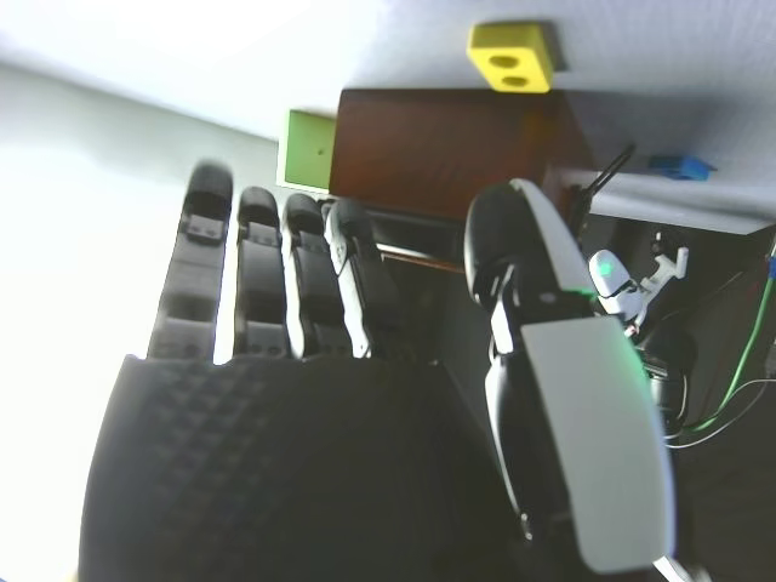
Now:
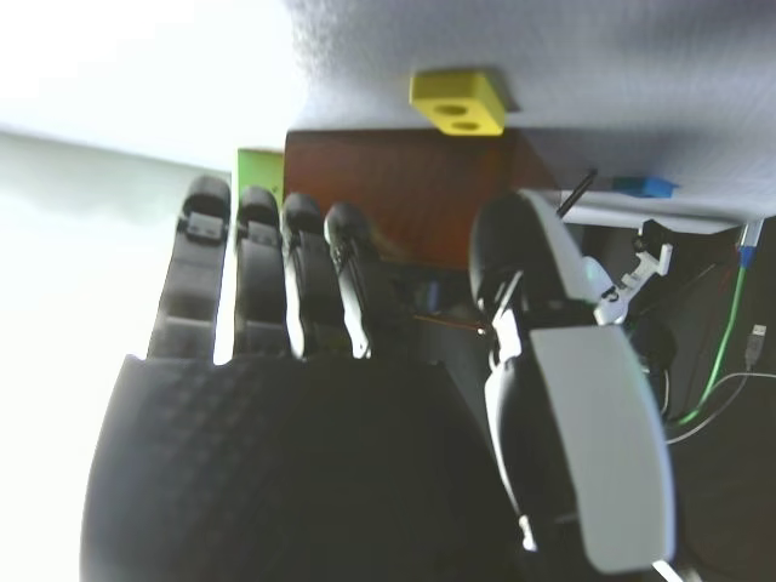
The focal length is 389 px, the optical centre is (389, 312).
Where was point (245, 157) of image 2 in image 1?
[295, 119]
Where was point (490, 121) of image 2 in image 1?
[539, 76]
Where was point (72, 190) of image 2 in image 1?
[125, 146]
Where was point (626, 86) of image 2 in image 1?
[669, 43]
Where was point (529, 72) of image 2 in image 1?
[581, 25]
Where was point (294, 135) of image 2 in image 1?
[348, 93]
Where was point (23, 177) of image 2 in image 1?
[82, 129]
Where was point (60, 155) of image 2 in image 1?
[117, 111]
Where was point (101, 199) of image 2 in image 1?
[151, 156]
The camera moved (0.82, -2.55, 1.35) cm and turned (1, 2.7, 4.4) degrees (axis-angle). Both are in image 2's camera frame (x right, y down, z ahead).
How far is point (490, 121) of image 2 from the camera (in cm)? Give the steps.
In image 1: (539, 76)
Lens distortion: too large to triangulate
Depth ≈ 13.8 cm
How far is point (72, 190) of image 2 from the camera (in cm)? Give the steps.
In image 1: (125, 146)
Lens distortion: too large to triangulate
Depth ≈ 37.7 cm
